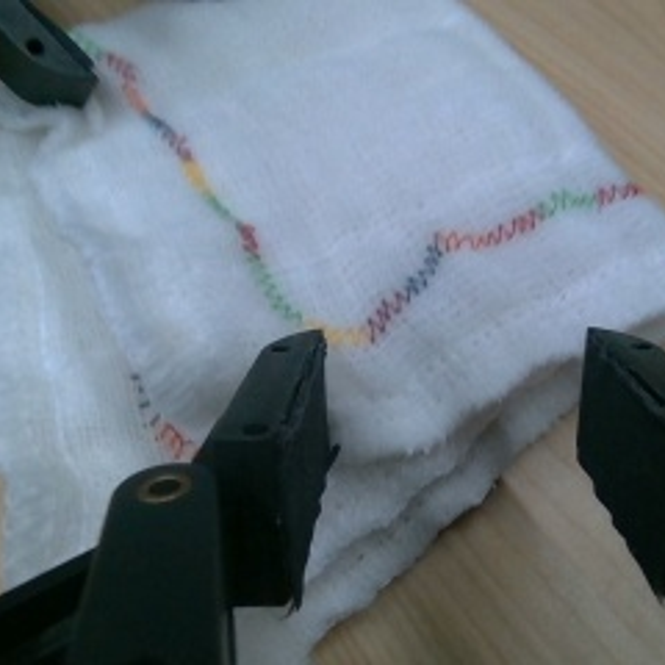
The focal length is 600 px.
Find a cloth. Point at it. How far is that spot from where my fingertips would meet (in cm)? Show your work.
Where the fingertips would meet: at (451, 367), depth ~ 11.2 cm
Cloth: at (372, 167), depth ~ 12.1 cm
Forward = object depth - fingertip depth = 12.1 - 11.2 = 0.9 cm
Right of the fingertips ~ -1.5 cm
Down from the fingertips ~ -4.0 cm
Distance = sqrt(forward**2 + right**2 + down**2) = sqrt(0.9**2 + (-1.5)**2 + (-4.0)**2) = 4.4 cm
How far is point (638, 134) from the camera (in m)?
0.176
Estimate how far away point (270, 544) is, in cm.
6.7
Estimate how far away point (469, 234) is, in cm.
12.3
